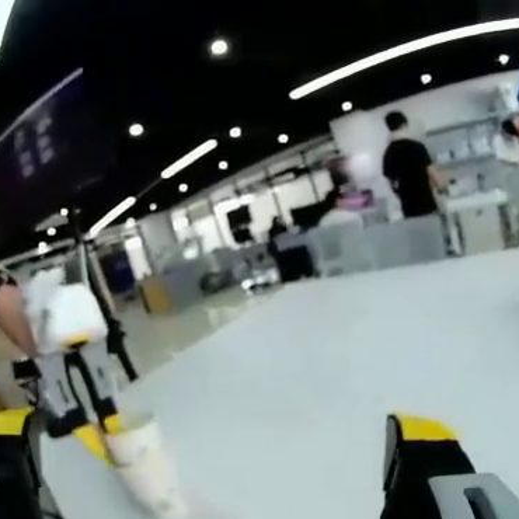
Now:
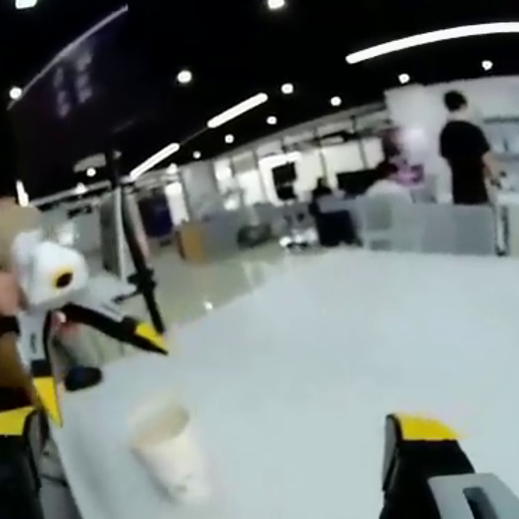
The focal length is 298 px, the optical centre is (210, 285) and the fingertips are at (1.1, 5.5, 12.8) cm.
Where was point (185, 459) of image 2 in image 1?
[162, 476]
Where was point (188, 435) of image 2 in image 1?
[164, 453]
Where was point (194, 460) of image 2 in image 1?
[172, 477]
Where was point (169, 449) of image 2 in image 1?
[146, 467]
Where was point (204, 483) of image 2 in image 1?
[185, 502]
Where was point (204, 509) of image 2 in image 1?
out of view
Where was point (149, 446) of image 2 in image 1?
[128, 466]
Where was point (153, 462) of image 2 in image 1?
[134, 480]
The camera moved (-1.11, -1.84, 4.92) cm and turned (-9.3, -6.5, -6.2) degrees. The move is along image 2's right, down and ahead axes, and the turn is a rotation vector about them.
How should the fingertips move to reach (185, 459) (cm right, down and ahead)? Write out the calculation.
Same point in image 1: (162, 476)
Lens distortion: too large to triangulate
Depth: about 25.4 cm
Right of the camera: about -2.5 cm
Down from the camera: about 17.0 cm
Offset = (right, down, depth) - fingertips = (-2.5, 17.0, 25.4) - (1.1, 5.5, 12.8) = (-3.6, 11.5, 12.6) cm
Would the fingertips close on that exact spot? no
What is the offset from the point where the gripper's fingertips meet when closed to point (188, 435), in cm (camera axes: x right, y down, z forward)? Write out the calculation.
Same point in image 1: (164, 453)
Lens distortion: too large to triangulate
Depth: about 26.5 cm
Right of the camera: about -2.2 cm
Down from the camera: about 14.7 cm
Offset = (right, down, depth) - fingertips = (-2.2, 14.7, 26.5) - (1.1, 5.5, 12.8) = (-3.3, 9.2, 13.7) cm
Would the fingertips close on that exact spot? no
